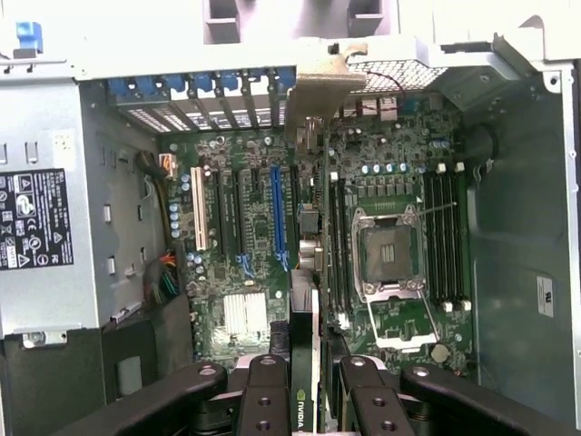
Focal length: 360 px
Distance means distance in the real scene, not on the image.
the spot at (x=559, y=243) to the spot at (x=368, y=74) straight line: 19.0 cm
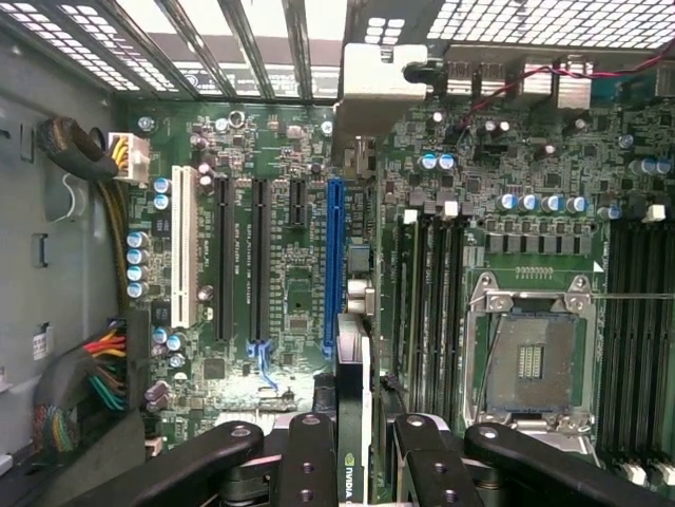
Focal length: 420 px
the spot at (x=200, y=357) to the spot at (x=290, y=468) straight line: 16.5 cm
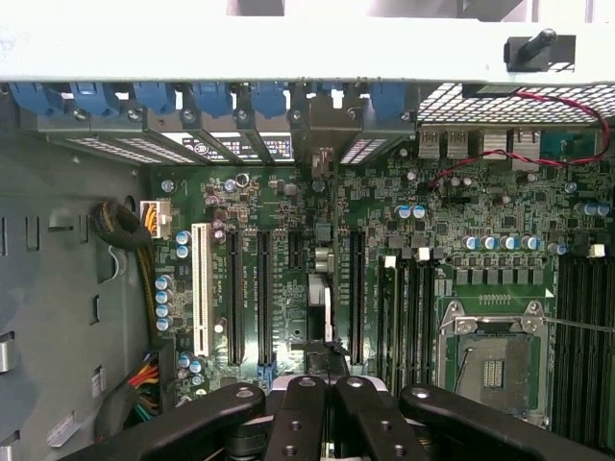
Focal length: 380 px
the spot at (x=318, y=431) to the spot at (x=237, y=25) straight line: 10.2 cm
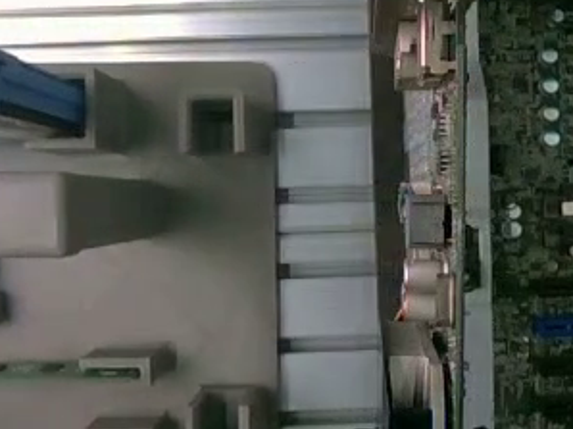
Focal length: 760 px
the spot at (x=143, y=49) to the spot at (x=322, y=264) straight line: 14.8 cm
